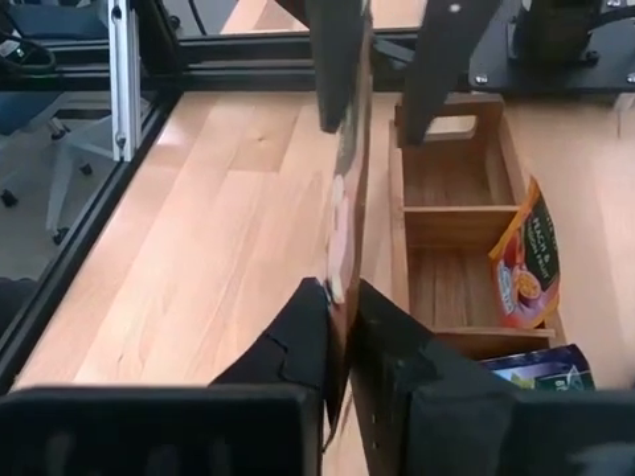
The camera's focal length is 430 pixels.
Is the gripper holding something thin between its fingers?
Yes, it is.
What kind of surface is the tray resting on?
It is resting on a light wooden tabletop.
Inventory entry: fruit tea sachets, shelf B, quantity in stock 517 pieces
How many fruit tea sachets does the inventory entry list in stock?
517 pieces
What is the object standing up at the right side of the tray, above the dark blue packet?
It is an orange and dark packet with the word "Peach" on it.
How much is the distance from the orange sachet at [523, 265] to the wooden compartment tray at [446, 226] (centimetres)? A rough figure will do.
5cm
What's the z-distance of point [7, 355] from the camera (centimetres)? A rough figure will do.
29cm
Which of the wooden compartment tray at [446, 226] and the orange sachet at [523, 265] is the camera farther from?
the wooden compartment tray
